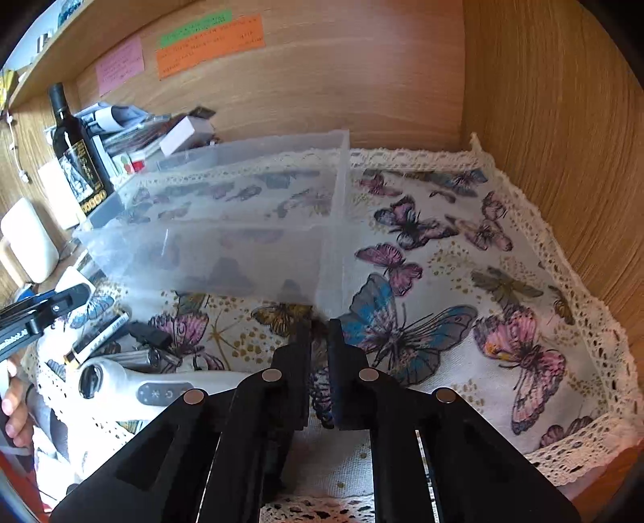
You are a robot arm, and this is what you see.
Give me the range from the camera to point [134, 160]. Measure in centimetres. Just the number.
29.8
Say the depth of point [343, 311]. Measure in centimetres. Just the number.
16.5
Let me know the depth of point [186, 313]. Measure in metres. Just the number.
0.172
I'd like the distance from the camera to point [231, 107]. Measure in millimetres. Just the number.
339
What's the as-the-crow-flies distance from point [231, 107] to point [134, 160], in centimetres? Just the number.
18.6
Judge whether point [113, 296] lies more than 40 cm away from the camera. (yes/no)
No
